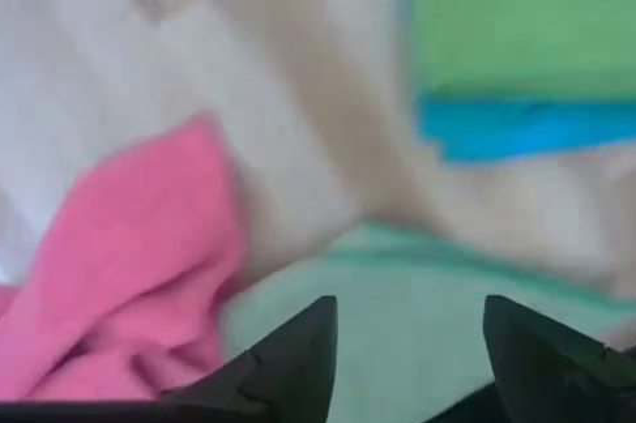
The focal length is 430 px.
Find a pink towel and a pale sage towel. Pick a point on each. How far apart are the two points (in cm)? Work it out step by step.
Pink towel: at (123, 274), depth ≈ 21.7 cm
Pale sage towel: at (383, 327), depth ≈ 23.4 cm
Difference across the image ≈ 13.7 cm
Depth difference = 23.4 - 21.7 = 1.7 cm
Total distance = √(difference across the image² + depth difference²) = √(13.7² + 1.7²) = 13.8 cm
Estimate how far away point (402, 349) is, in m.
0.23
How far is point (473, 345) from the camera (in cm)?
23.3
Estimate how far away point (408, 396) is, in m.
0.24
